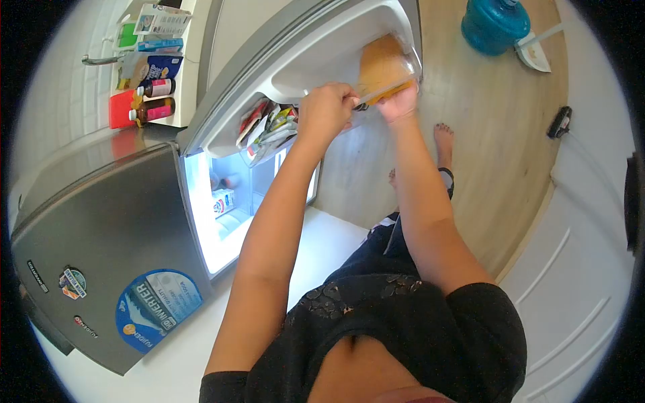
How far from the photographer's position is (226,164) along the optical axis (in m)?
1.072

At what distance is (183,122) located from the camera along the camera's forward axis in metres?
0.358

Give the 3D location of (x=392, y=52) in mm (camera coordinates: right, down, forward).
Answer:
(122, -270, 280)

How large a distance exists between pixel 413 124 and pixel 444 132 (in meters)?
0.713

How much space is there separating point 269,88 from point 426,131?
88.5cm

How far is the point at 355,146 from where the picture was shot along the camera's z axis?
1.138m

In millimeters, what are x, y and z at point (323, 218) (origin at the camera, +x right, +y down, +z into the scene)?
(-3, 92, 1328)

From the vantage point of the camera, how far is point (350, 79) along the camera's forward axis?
1.114 ft

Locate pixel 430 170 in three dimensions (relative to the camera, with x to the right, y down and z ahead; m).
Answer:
(0.174, -0.056, 0.303)

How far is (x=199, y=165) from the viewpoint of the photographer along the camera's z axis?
61.3 cm

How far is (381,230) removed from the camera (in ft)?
2.488

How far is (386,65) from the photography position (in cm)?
29.7

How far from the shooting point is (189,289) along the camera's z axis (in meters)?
0.480

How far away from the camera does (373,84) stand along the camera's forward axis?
324 millimetres
